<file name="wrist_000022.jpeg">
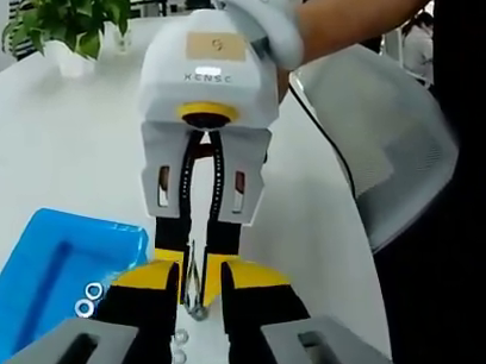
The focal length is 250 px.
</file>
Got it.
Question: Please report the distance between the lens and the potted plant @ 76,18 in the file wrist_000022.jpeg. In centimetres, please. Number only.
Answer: 40.8

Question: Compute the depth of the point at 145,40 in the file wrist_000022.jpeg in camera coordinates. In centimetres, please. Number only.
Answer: 87.4

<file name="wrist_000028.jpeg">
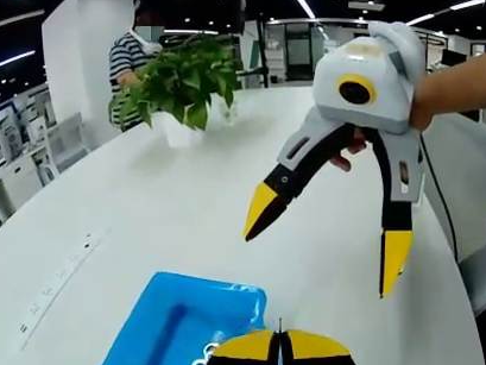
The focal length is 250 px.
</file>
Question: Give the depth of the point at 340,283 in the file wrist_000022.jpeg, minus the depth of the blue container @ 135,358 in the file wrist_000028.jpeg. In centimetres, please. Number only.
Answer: 5.3

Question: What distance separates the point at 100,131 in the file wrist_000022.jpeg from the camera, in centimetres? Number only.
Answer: 37.4

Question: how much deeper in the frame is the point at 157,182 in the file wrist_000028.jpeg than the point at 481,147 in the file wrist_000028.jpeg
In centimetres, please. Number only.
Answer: 27.8

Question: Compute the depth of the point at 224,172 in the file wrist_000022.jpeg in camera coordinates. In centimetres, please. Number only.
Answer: 16.1

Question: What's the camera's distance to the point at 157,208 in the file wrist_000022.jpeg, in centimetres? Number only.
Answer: 15.7

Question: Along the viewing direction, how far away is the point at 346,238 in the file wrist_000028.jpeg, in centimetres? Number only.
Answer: 31.7

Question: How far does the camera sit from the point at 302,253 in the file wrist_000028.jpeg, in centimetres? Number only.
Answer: 30.6

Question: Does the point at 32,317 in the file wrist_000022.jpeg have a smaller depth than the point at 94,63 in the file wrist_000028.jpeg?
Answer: Yes.

